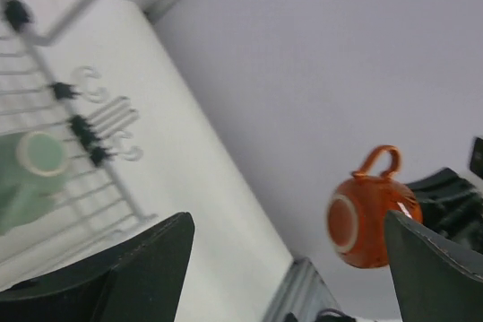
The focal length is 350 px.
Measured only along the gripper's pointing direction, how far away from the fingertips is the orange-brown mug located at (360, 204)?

~0.083m

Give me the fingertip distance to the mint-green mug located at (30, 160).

~0.281m

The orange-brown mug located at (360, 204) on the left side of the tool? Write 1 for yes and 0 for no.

0

